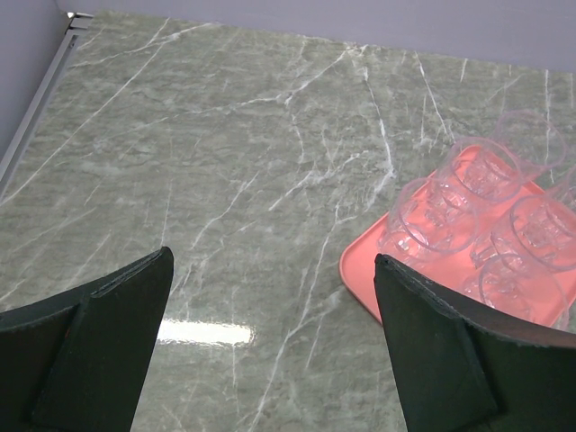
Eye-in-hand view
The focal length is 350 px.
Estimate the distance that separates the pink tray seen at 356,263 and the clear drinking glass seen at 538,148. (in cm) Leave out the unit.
36.1
